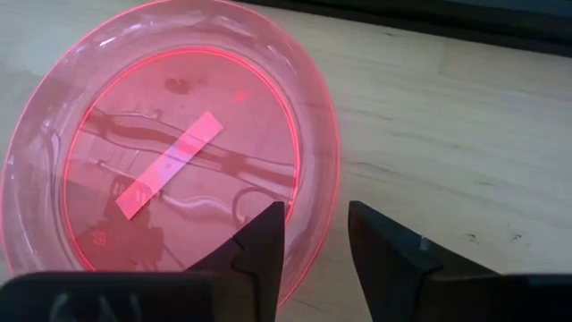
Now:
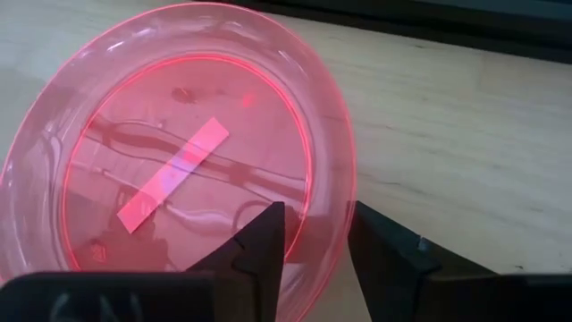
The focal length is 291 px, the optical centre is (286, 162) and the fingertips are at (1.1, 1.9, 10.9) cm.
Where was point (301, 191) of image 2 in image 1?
[290, 177]
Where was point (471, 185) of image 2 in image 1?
[431, 165]
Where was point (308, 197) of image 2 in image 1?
[297, 182]
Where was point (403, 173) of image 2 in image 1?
[373, 157]
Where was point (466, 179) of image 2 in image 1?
[428, 160]
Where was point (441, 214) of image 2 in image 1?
[405, 191]
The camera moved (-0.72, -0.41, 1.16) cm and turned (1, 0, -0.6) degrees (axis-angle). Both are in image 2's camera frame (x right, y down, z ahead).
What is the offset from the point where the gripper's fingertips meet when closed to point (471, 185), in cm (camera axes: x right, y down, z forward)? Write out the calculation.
In image 1: (431, 165)
Lens distortion: small
With the camera's turn undone = (431, 165) rotated by (-1, 0, 0.6) degrees = (431, 172)
Shift in x = 431 - 471 = -40 px
Pixels from centre = 431 - 286 = 145 px
Depth = (focal length * move right - pixels from centre * move ahead) / shift = (291 * (-0.72) - 145 * 1.16) / (-40) = (-209.52 - 168.2) / (-40) = -377.72 / (-40) = 9.4 cm
Right of the camera = (x - centre x) * depth / focal length = (471 - 286) * 9.4 / 291 = 6.0 cm
Down from the camera = (y - centre y) * depth / focal length = (185 - 162) * 9.4 / 291 = 0.7 cm
Offset = (right, down, depth) - fingertips = (6.0, 0.7, 9.4) - (1.1, 1.9, 10.9) = (4.9, -1.2, -1.5) cm
Between the fingers? no
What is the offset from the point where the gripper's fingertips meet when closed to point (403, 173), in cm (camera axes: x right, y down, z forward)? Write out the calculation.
In image 1: (373, 157)
Lens distortion: small
With the camera's turn undone = (373, 157) rotated by (-1, 0, 0.6) degrees = (373, 163)
Shift in x = 373 - 403 = -30 px
Pixels from centre = 373 - 286 = 87 px
Depth = (focal length * move right - pixels from centre * move ahead) / shift = (291 * (-0.72) - 87 * 1.16) / (-30) = (-209.52 - 100.92) / (-30) = -310.44 / (-30) = 10.3 cm
Right of the camera = (x - centre x) * depth / focal length = (403 - 286) * 10.3 / 291 = 4.1 cm
Down from the camera = (y - centre y) * depth / focal length = (173 - 162) * 10.3 / 291 = 0.4 cm
Offset = (right, down, depth) - fingertips = (4.1, 0.4, 10.3) - (1.1, 1.9, 10.9) = (3.0, -1.5, -0.6) cm
Between the fingers? maybe
